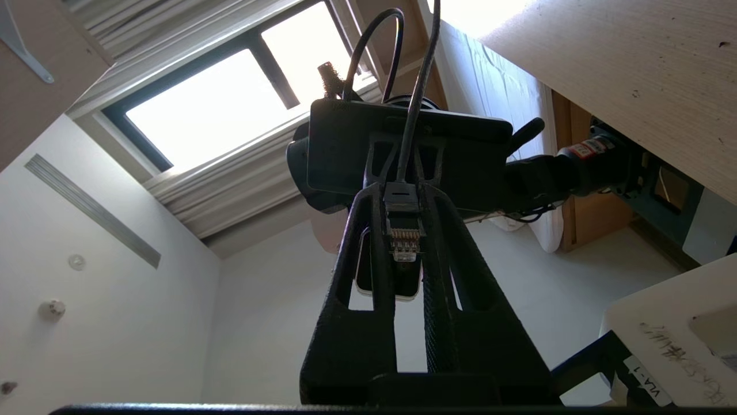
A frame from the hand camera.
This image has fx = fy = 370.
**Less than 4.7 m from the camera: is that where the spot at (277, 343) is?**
yes

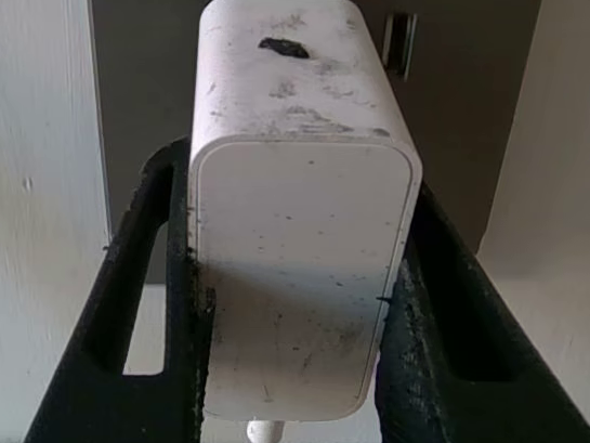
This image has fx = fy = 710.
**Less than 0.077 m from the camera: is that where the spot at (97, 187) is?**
no

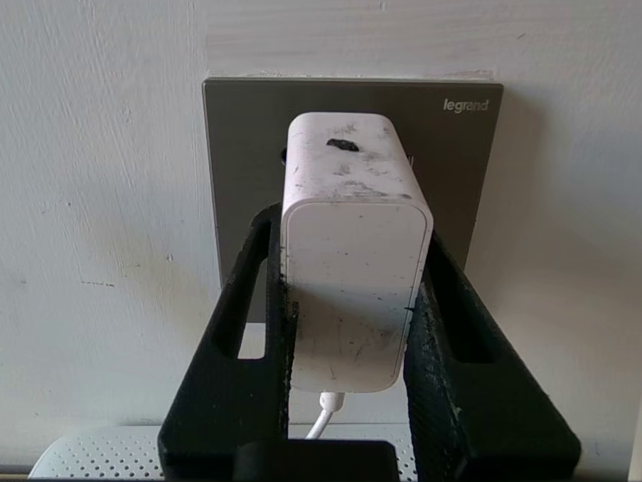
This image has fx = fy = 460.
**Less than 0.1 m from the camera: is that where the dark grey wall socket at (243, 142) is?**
no

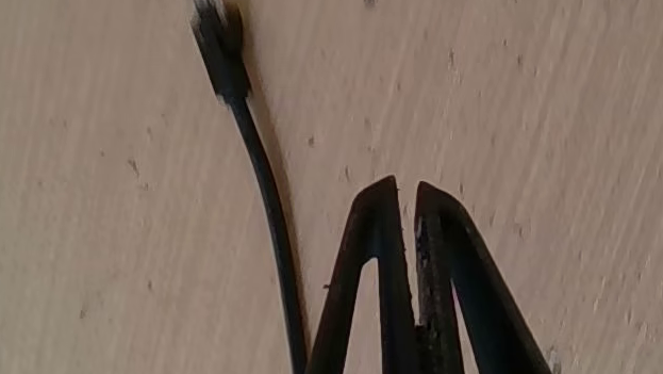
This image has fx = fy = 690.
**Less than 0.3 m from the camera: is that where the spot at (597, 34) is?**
yes

